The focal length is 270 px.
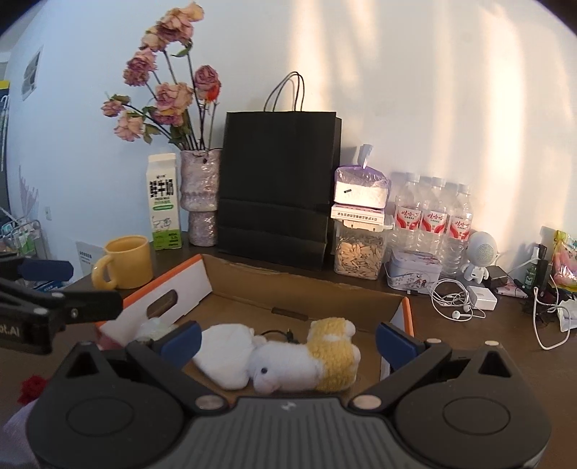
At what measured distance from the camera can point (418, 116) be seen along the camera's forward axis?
0.492m

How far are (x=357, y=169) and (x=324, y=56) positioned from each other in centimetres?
32.2

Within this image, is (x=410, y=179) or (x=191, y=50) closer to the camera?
(x=410, y=179)

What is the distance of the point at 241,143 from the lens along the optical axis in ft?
1.746

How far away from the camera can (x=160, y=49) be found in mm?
410

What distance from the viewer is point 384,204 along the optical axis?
0.469 meters

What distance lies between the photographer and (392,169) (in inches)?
21.89

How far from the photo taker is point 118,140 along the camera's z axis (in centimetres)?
76.1

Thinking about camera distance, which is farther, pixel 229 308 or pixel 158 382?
pixel 229 308

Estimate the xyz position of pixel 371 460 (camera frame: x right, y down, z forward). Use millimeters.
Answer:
(14, 35, 36)

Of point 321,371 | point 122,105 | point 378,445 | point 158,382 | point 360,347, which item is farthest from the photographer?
point 122,105

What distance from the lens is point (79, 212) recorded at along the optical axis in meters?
0.972

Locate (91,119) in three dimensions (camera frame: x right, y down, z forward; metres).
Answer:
(-0.822, -0.584, 0.770)

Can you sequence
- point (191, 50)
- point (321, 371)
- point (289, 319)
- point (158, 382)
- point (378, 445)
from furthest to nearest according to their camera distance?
point (191, 50), point (289, 319), point (321, 371), point (158, 382), point (378, 445)

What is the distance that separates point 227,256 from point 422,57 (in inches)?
26.29

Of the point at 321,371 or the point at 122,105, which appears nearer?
the point at 321,371

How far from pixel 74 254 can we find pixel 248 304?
129.2 cm

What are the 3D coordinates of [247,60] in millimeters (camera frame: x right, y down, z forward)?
(-110, -519, 548)

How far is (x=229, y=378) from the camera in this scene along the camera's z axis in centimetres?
27.1

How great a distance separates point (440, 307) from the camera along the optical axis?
1.465 ft

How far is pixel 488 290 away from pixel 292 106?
0.614m

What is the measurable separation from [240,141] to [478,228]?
1.940ft

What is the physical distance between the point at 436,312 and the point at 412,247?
175 mm
